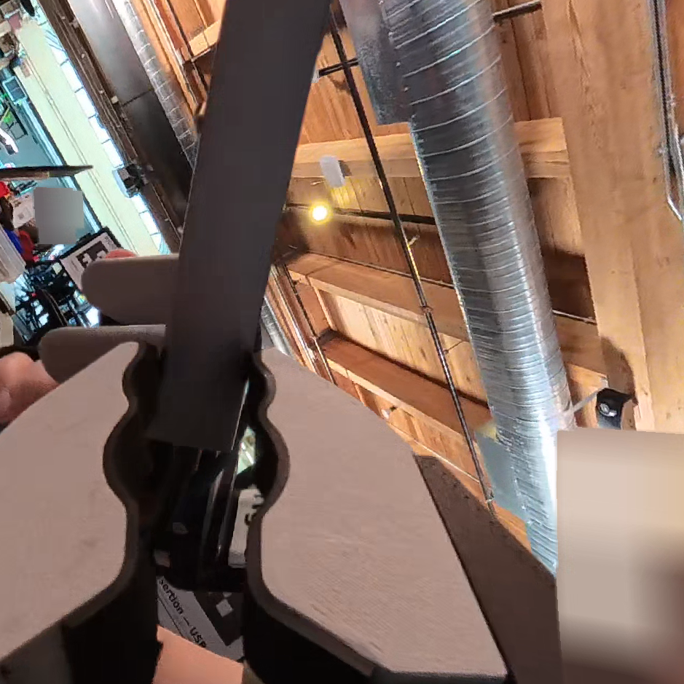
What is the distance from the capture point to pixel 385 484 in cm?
9.1

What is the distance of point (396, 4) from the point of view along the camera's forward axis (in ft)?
8.53

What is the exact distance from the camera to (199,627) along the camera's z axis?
32.02 inches

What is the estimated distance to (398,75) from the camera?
2818 mm

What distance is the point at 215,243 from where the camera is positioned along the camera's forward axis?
0.12 meters

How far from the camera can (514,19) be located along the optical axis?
3373 millimetres

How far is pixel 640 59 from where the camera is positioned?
2.52 metres

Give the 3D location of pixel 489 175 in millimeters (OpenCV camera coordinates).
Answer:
(562, -697, 2850)

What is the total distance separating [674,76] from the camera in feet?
8.73

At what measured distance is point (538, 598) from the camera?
0.08m
